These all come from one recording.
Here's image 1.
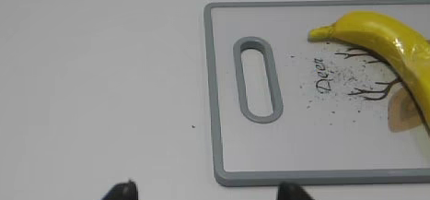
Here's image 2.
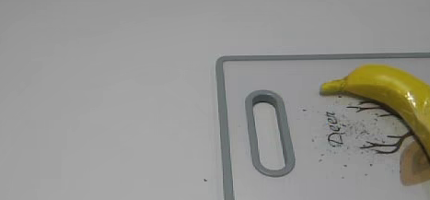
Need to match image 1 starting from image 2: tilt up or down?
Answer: down
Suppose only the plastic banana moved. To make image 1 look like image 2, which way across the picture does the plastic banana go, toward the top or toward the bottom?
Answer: toward the bottom
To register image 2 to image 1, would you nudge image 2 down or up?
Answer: up
